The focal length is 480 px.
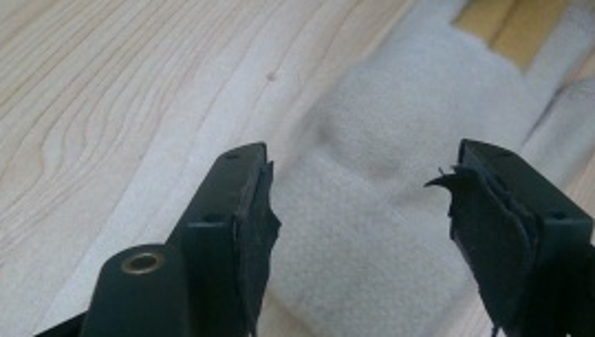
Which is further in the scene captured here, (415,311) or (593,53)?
(593,53)

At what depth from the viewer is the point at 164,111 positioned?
0.198 meters

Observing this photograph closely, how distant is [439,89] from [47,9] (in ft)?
0.563

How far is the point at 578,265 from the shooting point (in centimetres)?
7.4

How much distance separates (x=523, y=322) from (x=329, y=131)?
11.6 centimetres

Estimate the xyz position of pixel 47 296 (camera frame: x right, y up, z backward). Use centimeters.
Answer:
(-8.5, -4.4, -16.6)

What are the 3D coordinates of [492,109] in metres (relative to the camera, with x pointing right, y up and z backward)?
(0.080, 0.024, -0.191)

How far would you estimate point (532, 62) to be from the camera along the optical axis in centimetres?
19.8

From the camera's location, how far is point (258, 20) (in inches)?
8.62

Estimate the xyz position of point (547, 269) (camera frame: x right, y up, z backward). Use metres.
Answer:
(0.041, -0.016, -0.074)

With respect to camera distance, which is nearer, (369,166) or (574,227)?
(574,227)

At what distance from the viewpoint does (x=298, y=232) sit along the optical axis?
0.173m

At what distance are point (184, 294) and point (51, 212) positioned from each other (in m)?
0.132

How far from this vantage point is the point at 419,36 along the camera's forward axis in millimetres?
196

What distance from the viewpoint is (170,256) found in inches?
3.05

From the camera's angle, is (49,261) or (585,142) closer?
(49,261)

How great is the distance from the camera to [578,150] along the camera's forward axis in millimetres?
194

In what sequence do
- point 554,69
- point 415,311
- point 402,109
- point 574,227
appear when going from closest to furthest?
point 574,227 < point 415,311 < point 402,109 < point 554,69

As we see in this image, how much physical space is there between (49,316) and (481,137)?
0.170m

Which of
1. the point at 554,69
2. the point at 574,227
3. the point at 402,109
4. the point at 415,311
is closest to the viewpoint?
the point at 574,227

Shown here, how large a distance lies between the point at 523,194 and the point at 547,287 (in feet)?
0.053

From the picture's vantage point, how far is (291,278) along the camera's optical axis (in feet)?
0.543

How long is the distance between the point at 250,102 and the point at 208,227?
0.128 meters
